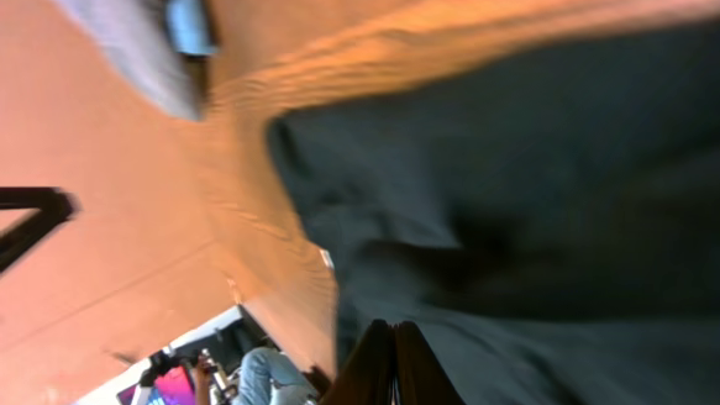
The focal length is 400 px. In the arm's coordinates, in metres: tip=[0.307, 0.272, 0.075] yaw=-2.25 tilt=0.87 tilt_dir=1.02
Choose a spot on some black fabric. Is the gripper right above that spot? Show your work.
Black fabric: at (541, 200)
Spot straight below the gripper: (576, 213)
Offset right in the picture ≈ -0.014 m
Offset up in the picture ≈ -0.001 m
Picture right, in the arm's axes = (cos(yaw), sin(yaw)) = (cos(-2.25), sin(-2.25)) = (-0.628, -0.778)
Picture up, in the arm's axes = (-sin(yaw), cos(yaw)) = (0.778, -0.628)
Move = offset right × picture right + offset up × picture up = -0.014 × (-0.628, -0.778) + (-0.001) × (0.778, -0.628) = (0.008, 0.012) m
New position = tip + move = (0.307, 0.272) + (0.008, 0.012) = (0.315, 0.284) m
Distance to move = √(0.008² + 0.012²) = 0.014 m
Lined up (within 0.02 m)? 0.014 < 0.02, so yes
